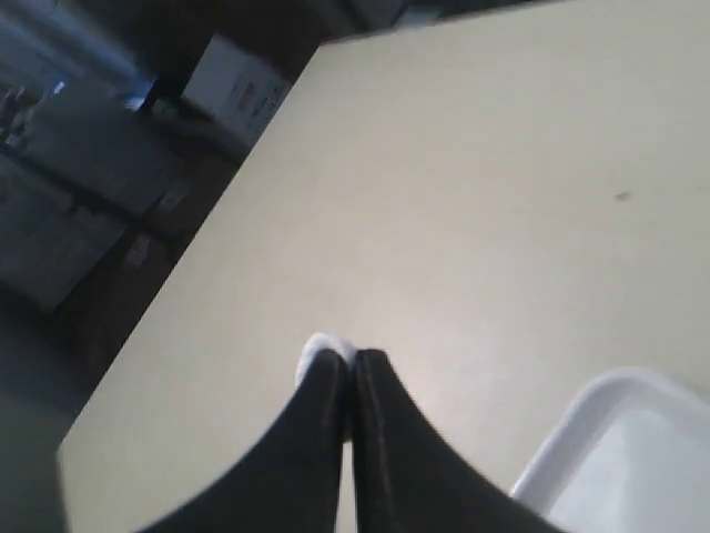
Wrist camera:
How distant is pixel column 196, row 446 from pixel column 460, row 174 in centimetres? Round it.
approximately 38 centimetres
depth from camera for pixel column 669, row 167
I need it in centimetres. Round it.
approximately 34 centimetres
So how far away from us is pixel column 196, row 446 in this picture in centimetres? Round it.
approximately 57 centimetres
